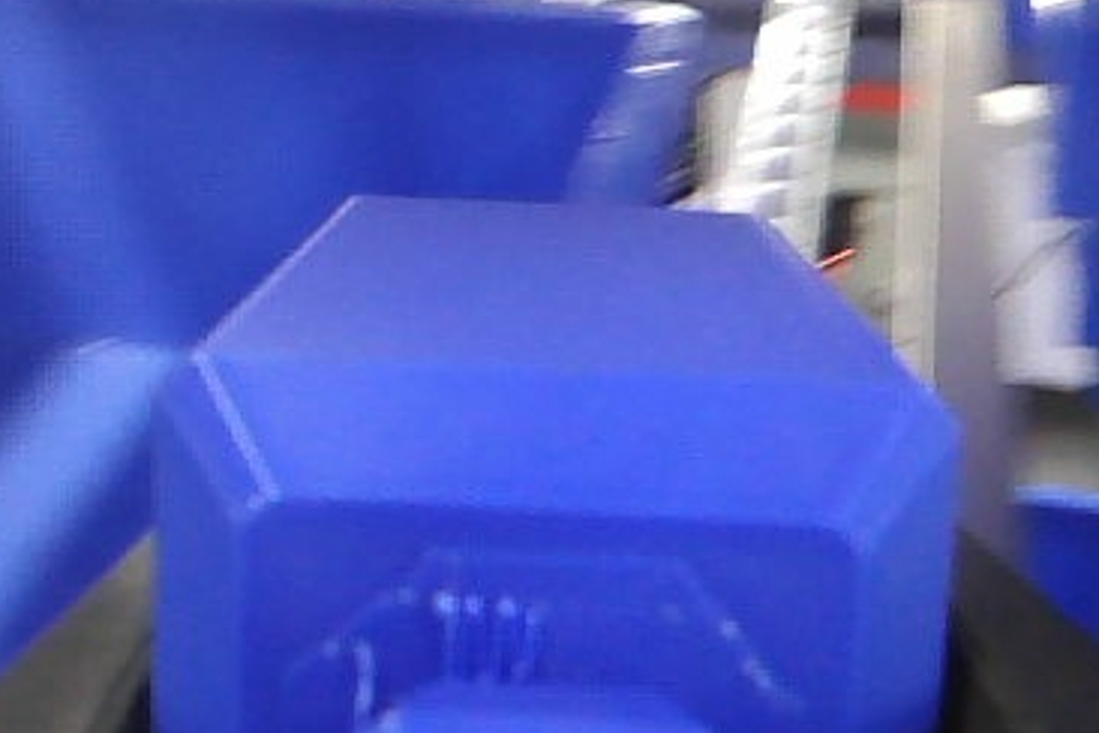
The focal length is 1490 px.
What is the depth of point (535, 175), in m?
0.545
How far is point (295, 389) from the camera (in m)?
0.091
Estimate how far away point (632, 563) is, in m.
0.082
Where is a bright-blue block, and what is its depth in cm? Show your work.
Pixel: (517, 455)
Edge pixels: (163, 593), (944, 593)
Size in pixels = 944 - 163 = 781 px
Actual size ≈ 4.7 cm
Depth = focal length · actual size / size in pixels = 1490 · 4.7 / 781 = 9.0 cm
